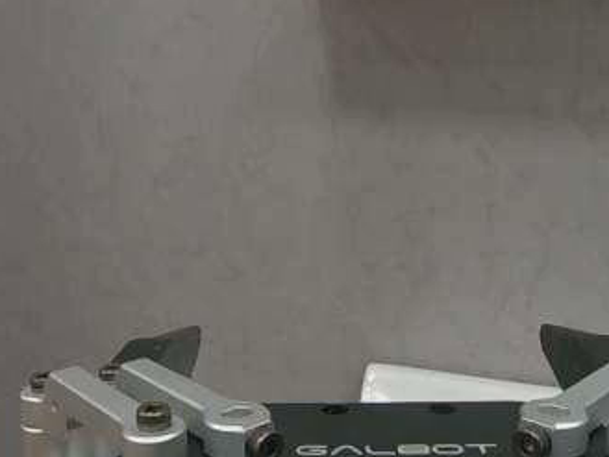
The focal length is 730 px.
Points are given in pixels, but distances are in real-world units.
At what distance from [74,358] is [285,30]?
1.350 feet

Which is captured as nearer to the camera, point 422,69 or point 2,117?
point 422,69

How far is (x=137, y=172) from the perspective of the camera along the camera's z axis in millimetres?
717

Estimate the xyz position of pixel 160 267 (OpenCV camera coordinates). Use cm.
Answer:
(-14.3, 3.8, 73.5)

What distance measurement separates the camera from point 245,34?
66.2 cm

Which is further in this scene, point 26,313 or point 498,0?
point 26,313

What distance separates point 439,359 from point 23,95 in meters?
0.483

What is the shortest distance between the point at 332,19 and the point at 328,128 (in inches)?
3.90

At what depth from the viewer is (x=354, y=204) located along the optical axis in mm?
675

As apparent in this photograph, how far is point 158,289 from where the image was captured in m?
0.742

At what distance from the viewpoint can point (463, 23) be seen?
0.615m

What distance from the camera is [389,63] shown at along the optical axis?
63.8cm

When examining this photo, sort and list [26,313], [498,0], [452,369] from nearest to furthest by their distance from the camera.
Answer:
[498,0]
[452,369]
[26,313]

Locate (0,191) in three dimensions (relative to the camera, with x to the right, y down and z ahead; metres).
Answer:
(-0.311, -0.039, 0.753)

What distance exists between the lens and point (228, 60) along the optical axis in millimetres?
671

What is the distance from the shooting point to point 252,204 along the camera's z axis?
69.8 centimetres

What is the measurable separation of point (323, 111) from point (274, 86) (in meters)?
0.051

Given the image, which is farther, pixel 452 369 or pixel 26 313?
pixel 26 313

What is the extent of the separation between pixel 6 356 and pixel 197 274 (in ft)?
0.793

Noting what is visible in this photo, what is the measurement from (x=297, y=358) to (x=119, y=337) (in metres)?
0.189

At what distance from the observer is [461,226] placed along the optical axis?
658 millimetres

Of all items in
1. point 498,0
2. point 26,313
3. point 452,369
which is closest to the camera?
point 498,0

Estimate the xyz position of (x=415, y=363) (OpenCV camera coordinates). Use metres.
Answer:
(0.107, 0.128, 0.698)
